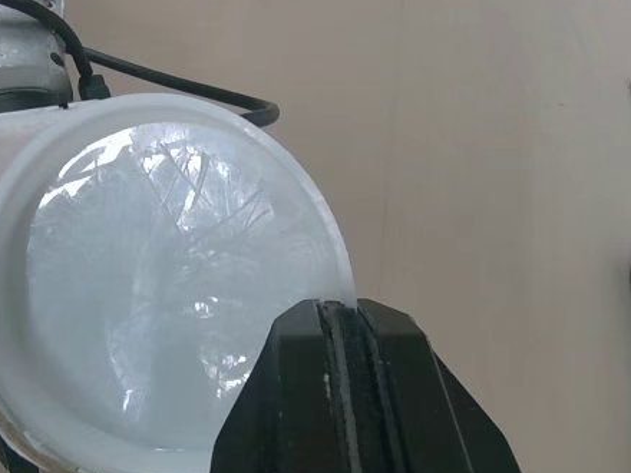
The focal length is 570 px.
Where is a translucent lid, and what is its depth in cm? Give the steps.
Location: (152, 228)
Edges: (21, 427), (264, 135)
Size in the image = √((264 − 21)² + (427 − 135)²) = 380 px
Physical size ≈ 7.0 cm
Depth = focal length × physical size / size in the image = 570 × 7.0 / 380 = 10.5 cm
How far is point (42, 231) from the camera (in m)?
0.104
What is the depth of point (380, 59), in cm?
41.1
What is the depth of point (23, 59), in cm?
20.7
